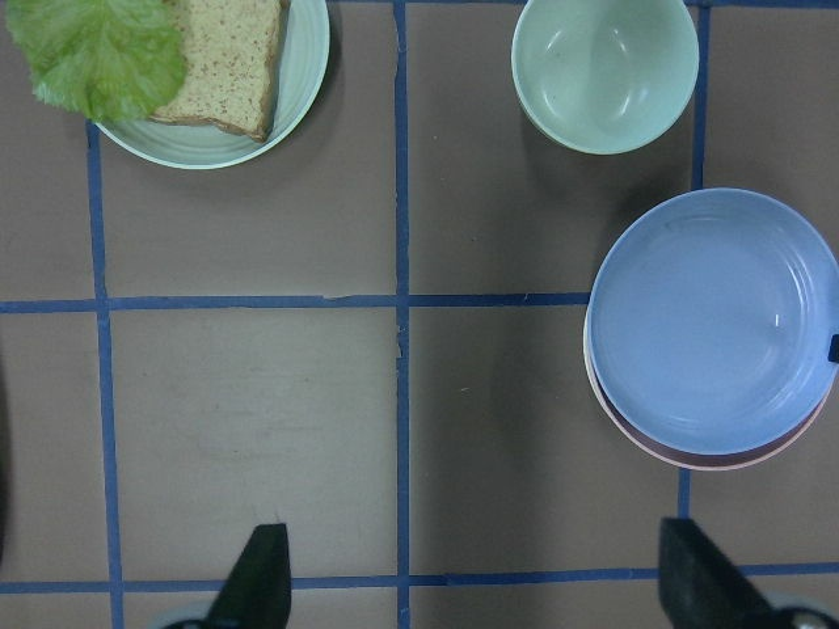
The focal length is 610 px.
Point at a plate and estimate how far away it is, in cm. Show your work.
Position in the image: (715, 300)
Opposite edges: (713, 189), (713, 454)
Size in pixels = 454 - 189 = 265 px
Physical size ≈ 21.1 cm
Depth = focal length × physical size / size in pixels = 610 × 21.1 / 265 = 48.6 cm
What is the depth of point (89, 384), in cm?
49.5
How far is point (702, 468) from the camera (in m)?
0.49
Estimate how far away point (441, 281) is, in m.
0.50
